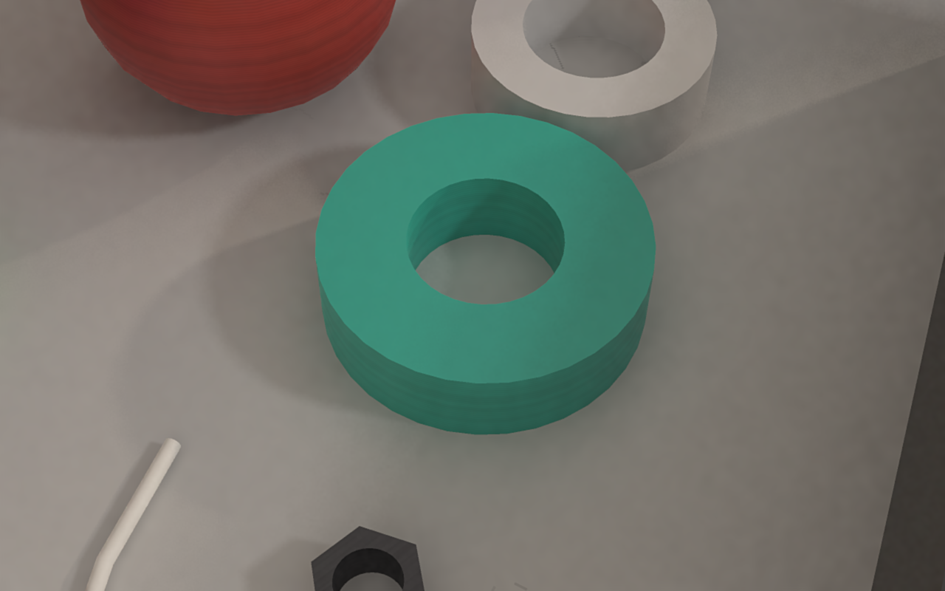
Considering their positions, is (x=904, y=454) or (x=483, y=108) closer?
(x=904, y=454)

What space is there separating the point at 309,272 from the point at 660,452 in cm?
8.4

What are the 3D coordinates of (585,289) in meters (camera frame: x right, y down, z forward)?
(0.022, -0.001, 0.301)

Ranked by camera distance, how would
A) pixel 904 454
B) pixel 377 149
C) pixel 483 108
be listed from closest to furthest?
pixel 904 454 < pixel 377 149 < pixel 483 108

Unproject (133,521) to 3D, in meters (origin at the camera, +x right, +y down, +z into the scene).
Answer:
(-0.064, 0.043, 0.289)

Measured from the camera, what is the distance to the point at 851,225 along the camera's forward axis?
335mm

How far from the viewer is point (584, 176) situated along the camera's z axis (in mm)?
318

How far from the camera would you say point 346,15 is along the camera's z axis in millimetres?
317

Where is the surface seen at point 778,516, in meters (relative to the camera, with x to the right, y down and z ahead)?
(0.059, 0.042, 0.293)

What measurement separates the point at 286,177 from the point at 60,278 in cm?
5.4

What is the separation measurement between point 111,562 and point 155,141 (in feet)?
0.348

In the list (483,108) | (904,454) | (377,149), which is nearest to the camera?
(904,454)

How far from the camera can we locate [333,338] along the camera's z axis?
310mm

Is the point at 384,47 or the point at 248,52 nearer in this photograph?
the point at 248,52

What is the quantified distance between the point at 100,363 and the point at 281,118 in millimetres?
74

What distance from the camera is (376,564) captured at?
28.3 centimetres

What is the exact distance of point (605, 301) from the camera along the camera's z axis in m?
0.299

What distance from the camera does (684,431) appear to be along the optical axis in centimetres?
30.4

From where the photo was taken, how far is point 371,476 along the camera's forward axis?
11.73 inches

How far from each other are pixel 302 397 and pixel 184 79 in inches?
2.81

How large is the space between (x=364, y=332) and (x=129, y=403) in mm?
52

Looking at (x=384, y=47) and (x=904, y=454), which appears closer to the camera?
(x=904, y=454)

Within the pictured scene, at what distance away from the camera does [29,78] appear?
1.178 ft
